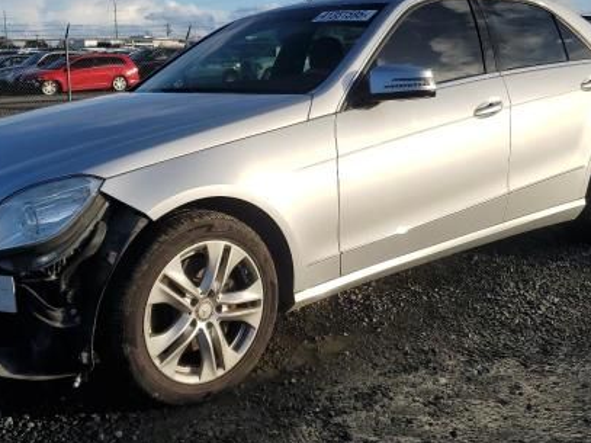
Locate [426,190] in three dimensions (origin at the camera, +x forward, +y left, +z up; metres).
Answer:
(3.90, -0.62, 0.15)

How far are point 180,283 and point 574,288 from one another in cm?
248

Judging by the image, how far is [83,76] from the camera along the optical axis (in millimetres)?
27550

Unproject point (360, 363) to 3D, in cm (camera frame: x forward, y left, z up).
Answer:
(362, -29, -63)

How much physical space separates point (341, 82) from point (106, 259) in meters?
1.41

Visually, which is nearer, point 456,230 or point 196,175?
point 196,175

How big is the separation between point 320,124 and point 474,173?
1.03m

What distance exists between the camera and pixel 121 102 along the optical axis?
408 centimetres

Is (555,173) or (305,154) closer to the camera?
(305,154)

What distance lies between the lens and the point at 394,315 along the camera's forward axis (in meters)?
4.21

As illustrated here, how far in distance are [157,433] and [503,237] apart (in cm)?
234

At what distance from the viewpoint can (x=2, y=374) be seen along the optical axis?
2.79 metres

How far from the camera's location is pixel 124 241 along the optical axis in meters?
2.92

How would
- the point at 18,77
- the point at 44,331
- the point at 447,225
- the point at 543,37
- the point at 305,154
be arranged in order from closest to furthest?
the point at 44,331 < the point at 305,154 < the point at 447,225 < the point at 543,37 < the point at 18,77

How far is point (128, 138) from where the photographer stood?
3.22 m

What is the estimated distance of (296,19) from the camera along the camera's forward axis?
4.43 metres

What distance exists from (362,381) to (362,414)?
0.31m

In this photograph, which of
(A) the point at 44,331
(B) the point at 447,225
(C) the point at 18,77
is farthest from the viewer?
(C) the point at 18,77

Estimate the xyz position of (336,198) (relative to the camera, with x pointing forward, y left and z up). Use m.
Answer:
(3.53, -0.18, 0.10)

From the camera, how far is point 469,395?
10.8ft

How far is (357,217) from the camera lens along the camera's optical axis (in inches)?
143

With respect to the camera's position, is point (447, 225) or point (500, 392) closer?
point (500, 392)

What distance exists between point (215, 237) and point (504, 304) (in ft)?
6.18
